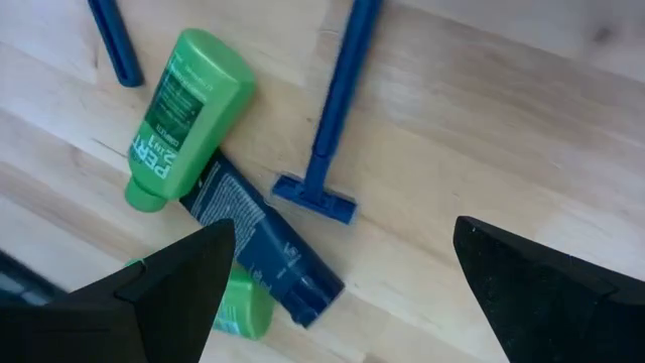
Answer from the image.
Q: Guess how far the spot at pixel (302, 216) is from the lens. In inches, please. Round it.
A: 7 in
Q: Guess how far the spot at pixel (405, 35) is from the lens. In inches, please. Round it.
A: 5 in
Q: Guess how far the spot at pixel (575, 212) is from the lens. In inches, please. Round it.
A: 5 in
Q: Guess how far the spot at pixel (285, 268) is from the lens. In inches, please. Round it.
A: 6 in
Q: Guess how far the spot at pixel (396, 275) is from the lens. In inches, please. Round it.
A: 6 in
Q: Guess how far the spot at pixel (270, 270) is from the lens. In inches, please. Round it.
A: 6 in
